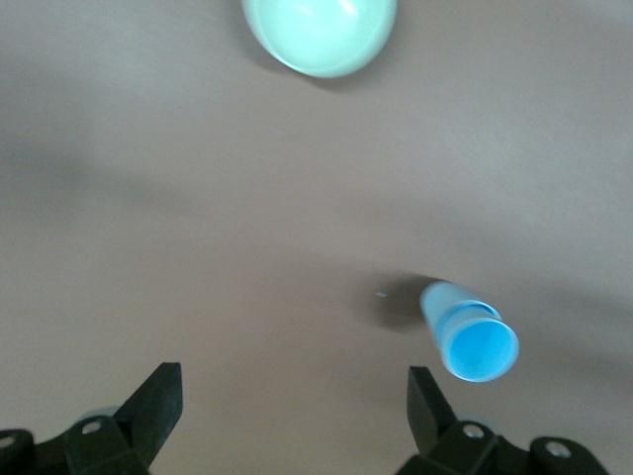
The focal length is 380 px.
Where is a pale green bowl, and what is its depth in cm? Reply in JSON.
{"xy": [318, 30], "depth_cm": 39.8}
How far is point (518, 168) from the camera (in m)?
0.47
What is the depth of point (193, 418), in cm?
54.7
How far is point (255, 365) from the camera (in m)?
0.53
